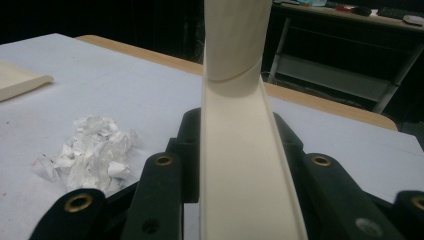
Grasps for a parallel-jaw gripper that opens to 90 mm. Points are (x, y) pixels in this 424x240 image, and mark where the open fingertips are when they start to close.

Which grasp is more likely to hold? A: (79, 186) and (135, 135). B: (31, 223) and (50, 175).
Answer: A

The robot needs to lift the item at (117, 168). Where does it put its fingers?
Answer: [[83, 181], [138, 140]]

